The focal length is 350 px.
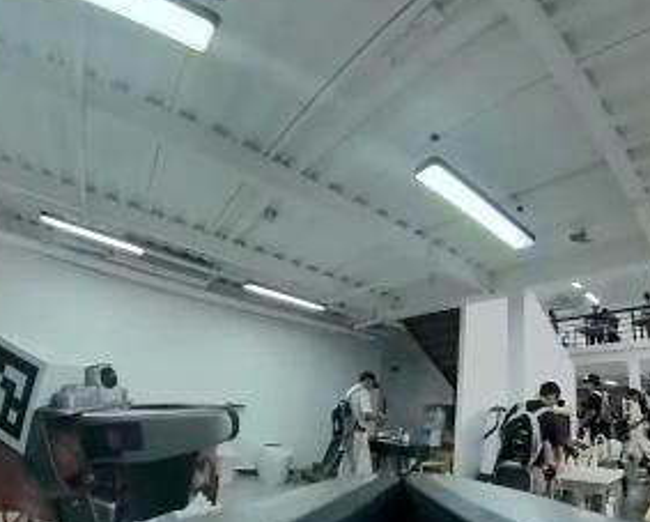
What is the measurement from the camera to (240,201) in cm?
316.7

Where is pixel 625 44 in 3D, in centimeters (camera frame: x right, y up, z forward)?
(126.7, 104.9, 108.8)

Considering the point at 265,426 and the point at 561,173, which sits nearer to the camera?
the point at 561,173

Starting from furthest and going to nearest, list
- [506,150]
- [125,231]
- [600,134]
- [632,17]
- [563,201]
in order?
[125,231] → [563,201] → [506,150] → [600,134] → [632,17]

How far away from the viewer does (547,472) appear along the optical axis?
2.02 m

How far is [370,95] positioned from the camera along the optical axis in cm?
183.5

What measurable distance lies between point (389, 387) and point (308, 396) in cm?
137.3

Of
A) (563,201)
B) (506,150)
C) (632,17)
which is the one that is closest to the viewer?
(632,17)

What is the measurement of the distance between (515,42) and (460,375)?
344.1cm

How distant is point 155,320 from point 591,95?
5.11 metres

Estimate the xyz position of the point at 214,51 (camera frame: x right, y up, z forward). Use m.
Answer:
(-0.607, 1.091, 1.747)

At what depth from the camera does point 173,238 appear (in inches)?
146.27

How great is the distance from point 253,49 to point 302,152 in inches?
32.18

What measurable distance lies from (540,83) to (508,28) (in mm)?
361

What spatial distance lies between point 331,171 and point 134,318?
139.14 inches

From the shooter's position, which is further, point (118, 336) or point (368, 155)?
point (118, 336)

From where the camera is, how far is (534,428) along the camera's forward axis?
2.10m

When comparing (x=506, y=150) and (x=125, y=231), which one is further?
(x=125, y=231)

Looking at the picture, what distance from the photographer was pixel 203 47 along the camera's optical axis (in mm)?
1368

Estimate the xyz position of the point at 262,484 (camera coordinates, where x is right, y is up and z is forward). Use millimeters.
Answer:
(-983, -3021, 4291)

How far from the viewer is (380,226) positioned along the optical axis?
2.94 m

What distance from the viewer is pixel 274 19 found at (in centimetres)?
152.2

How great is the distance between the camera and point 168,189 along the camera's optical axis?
124.04 inches
